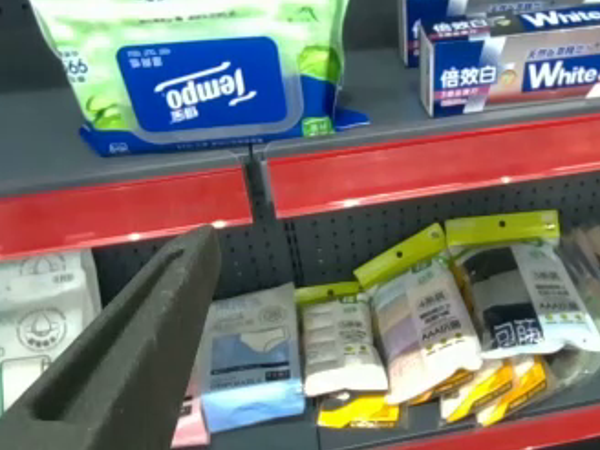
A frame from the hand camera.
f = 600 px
How far does the camera sit from point (546, 412) (cm)? A rough figure will do. Answer in a sentence.
The depth at point (546, 412) is 65 centimeters.
What depth would a depth sensor at the camera report for point (449, 187) (cm)? A rough figure will do. Answer in a sentence.
Seen from the camera, point (449, 187) lies at a depth of 42 centimeters.
Which one is less deep in the scene, point (278, 295) or point (397, 189)? Answer in a sentence.
Checking point (278, 295) against point (397, 189), the one with less depth is point (397, 189).
